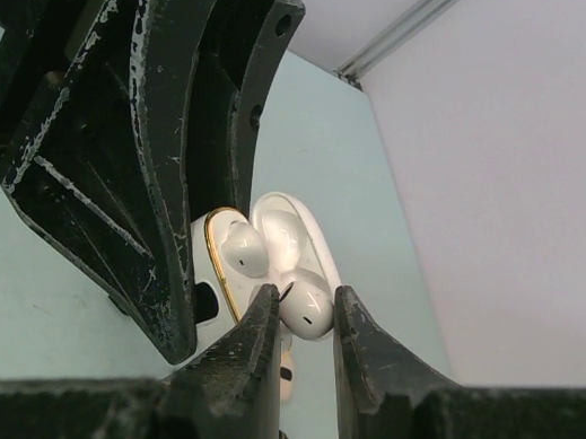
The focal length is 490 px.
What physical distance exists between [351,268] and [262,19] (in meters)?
0.540

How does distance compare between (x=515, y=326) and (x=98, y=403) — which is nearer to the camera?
(x=98, y=403)

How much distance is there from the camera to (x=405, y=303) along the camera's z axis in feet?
2.384

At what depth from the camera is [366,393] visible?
0.235ft

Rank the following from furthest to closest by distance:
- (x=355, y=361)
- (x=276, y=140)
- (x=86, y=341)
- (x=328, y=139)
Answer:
1. (x=328, y=139)
2. (x=276, y=140)
3. (x=86, y=341)
4. (x=355, y=361)

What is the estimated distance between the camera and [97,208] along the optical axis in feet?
0.507

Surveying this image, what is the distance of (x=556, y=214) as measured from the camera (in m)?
0.668

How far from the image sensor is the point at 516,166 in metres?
0.721

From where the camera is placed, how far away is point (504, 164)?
28.96 inches

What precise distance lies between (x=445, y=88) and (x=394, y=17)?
0.578 feet

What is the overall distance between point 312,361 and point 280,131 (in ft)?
1.071

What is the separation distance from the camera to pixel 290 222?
16.4cm

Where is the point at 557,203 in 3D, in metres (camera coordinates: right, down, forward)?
(0.372, -0.022, 0.668)

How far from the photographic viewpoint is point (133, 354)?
40.7 centimetres

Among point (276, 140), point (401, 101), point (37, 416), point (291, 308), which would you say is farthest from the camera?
point (401, 101)

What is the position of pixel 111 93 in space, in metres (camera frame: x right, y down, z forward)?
(-0.053, -0.037, 0.144)

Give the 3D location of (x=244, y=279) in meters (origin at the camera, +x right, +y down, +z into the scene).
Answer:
(-0.015, 0.019, 0.154)

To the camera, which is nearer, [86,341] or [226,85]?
[226,85]

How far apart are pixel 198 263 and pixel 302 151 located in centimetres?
57.0

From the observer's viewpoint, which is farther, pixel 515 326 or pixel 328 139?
pixel 328 139

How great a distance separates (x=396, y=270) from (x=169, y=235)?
25.13 inches

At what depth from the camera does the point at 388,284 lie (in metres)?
0.718

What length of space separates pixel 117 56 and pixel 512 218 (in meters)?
0.688
